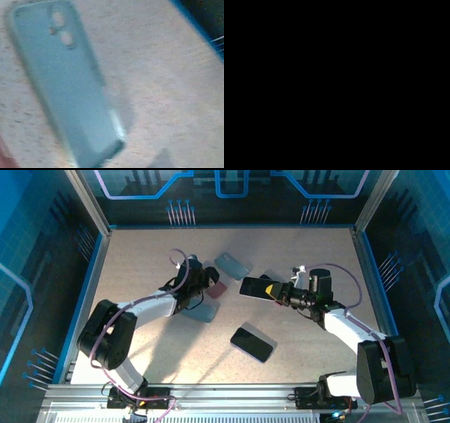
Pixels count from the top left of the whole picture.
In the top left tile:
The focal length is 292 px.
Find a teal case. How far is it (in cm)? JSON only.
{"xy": [65, 80], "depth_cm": 25.1}
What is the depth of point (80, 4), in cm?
28.6
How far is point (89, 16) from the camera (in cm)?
29.3
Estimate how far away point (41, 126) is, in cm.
22.8
